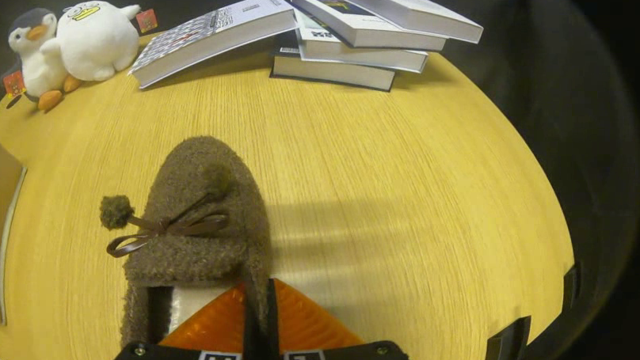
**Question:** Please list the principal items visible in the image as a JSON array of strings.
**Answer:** ["plush toys", "books", "brown fuzzy slipper-like item with a bow", "wooden table", "orange and black gripper"]

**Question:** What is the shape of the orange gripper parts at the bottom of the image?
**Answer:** Roughly triangular

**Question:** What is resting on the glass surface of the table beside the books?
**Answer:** The table surface is wood-grained, not glass; plush toys are beside the books.

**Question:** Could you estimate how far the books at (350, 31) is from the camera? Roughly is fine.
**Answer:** 248 millimeters

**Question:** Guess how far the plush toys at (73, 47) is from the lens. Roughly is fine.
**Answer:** 213 millimeters

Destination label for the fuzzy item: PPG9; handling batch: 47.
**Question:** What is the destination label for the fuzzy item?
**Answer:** The destination label for the fuzzy item is PPG9.

